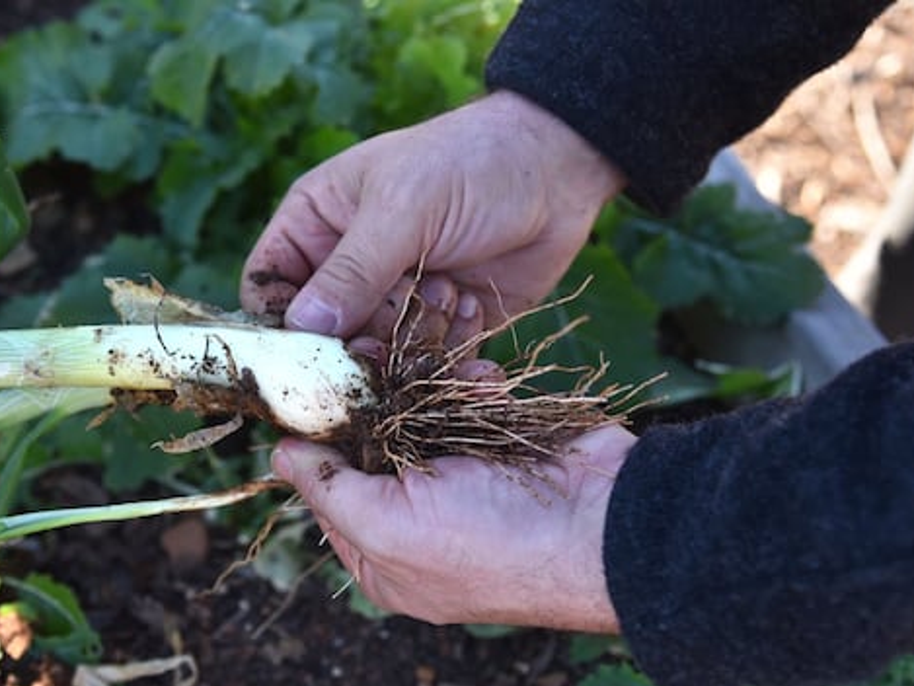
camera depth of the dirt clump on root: 0.700m
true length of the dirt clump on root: 0.110m
